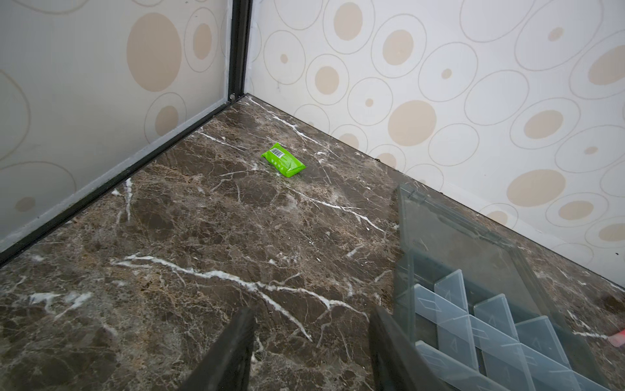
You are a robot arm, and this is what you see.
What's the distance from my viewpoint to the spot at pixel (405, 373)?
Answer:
About 6.2 centimeters.
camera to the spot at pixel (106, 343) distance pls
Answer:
About 20.0 centimeters.
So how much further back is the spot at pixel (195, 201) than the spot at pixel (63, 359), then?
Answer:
About 13.3 centimeters.
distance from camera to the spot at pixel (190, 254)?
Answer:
About 27.2 centimeters.
